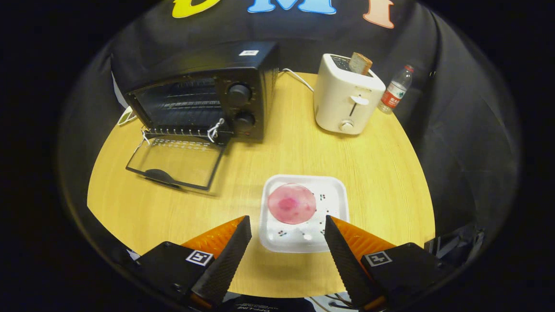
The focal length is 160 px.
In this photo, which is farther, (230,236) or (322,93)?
(322,93)

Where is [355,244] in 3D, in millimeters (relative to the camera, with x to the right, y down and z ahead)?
(53, 72, 81)

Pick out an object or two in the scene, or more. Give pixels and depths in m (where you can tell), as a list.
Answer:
- plastic water bottle [396,89]
- white cord [308,85]
- black toaster oven [207,95]
- white square plate [334,187]: 0.276 m
- white pop-up toaster [346,99]: 0.262 m
- round wooden table [374,168]: 0.309 m

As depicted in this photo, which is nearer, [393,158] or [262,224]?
[262,224]

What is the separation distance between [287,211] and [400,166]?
1.049 feet

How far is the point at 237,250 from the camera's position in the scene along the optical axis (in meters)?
0.097

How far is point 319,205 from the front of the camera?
25.7 centimetres

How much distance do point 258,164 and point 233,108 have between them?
0.447 feet

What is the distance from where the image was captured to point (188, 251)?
6.4 cm

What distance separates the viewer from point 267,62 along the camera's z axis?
225 millimetres

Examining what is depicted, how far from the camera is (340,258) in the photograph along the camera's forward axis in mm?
79

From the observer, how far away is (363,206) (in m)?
0.251

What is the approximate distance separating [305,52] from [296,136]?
1.539ft

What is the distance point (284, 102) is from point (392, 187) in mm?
401

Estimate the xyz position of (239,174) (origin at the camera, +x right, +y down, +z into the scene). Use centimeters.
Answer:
(-7.6, 4.2, 30.3)

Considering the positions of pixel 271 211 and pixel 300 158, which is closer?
pixel 271 211

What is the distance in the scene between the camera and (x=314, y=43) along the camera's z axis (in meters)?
0.453

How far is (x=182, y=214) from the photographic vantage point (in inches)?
9.45
